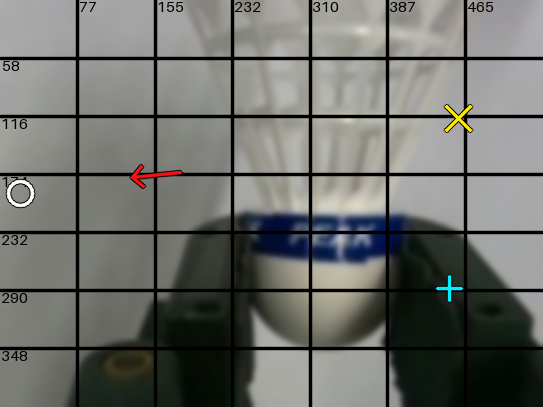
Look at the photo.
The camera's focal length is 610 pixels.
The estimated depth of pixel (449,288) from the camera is 8.0 cm.
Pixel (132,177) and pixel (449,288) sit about 12.7 cm from each other.
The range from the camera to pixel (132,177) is 18.7 cm.
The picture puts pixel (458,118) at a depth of 20.2 cm.
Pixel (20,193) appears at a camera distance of 18.2 cm.
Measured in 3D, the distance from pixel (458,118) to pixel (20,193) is 14.1 cm.
